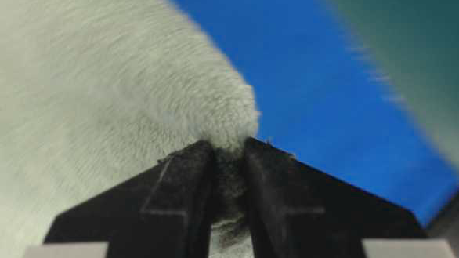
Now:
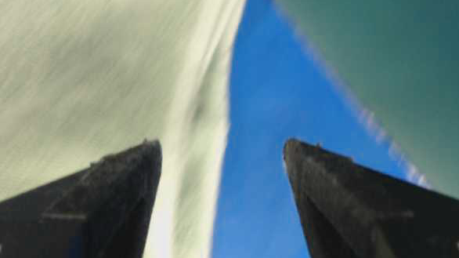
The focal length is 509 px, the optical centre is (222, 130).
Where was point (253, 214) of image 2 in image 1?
[276, 92]
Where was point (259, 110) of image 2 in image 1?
[278, 36]
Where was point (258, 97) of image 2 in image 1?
[277, 29]
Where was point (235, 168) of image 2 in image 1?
[266, 66]
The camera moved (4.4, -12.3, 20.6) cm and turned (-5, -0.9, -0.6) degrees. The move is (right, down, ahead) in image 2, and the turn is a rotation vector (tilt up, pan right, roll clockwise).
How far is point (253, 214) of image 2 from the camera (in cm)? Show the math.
Match in image 1: (276, 92)
Lens distortion: small
Corrected for the turn = (276, 92) rotated by (5, 0.9, 0.6) degrees = (285, 47)
Shift in y = 47 - 214 = -167 px
Pixels from centre = 47 - 130 = -83 px
Depth = (focal length × move down - pixels from centre × move ahead) / shift = (509 × (-12.3) - (-83) × 20.6) / (-167) = (-6260.7 - (-1709.8)) / (-167) = -4550.9 / (-167) = 27.3 cm
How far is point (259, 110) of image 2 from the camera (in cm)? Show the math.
Match in image 1: (278, 36)
Lens distortion: small
Corrected for the turn = (278, 36) rotated by (5, 0.9, 0.6) degrees = (289, -10)
Shift in y = -10 - 110 = -120 px
Pixels from centre = -10 - 130 = -140 px
Depth = (focal length × move down - pixels from centre × move ahead) / shift = (509 × (-12.3) - (-140) × 20.6) / (-120) = (-6260.7 - (-2884)) / (-120) = -3376.7 / (-120) = 28.1 cm
